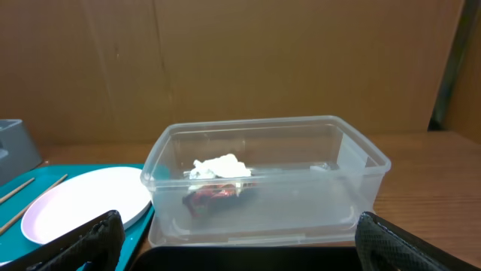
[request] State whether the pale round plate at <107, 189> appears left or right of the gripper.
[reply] left
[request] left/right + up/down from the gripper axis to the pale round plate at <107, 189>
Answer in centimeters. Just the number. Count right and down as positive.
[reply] (-23.5, 19.8)
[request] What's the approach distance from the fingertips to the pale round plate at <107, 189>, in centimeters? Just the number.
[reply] 28.0
